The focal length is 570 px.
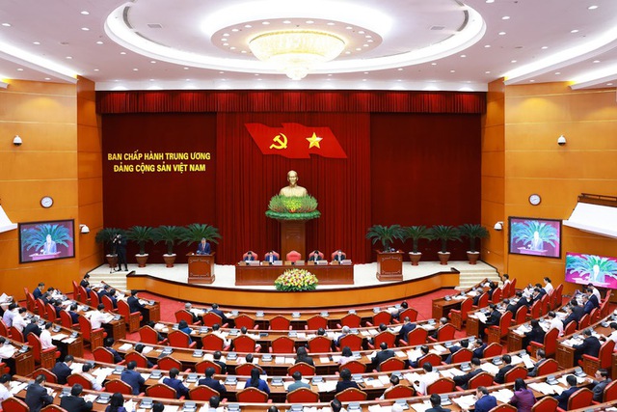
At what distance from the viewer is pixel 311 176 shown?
1880 centimetres

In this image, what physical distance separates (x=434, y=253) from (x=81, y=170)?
11.5 metres

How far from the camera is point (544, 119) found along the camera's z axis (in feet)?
53.7

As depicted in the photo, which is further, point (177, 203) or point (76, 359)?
point (177, 203)

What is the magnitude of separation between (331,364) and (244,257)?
7.76 meters

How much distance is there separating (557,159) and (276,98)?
28.4 feet

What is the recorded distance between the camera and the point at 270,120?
18641mm

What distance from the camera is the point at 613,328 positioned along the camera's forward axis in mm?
10633

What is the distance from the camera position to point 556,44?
13234 millimetres

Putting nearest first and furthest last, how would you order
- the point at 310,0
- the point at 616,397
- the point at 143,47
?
1. the point at 616,397
2. the point at 310,0
3. the point at 143,47

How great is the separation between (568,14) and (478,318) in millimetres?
6228

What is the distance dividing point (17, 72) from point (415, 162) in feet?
39.8

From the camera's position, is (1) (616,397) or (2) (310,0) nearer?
(1) (616,397)

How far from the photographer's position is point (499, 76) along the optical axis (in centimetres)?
1719

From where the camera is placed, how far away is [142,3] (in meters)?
10.6

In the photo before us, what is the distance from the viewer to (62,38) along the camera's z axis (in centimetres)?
1222

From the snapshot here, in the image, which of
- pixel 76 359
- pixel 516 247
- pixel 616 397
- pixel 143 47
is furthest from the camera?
pixel 516 247

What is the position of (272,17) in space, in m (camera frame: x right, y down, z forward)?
(-0.71, -3.68, 11.16)

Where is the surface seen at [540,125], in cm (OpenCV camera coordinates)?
(667, -230, 1641)

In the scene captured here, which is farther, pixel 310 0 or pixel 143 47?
pixel 143 47

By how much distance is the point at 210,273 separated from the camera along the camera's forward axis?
619 inches

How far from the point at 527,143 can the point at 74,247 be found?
44.4ft

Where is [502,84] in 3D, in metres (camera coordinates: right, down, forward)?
(5.80, -3.63, 17.02)
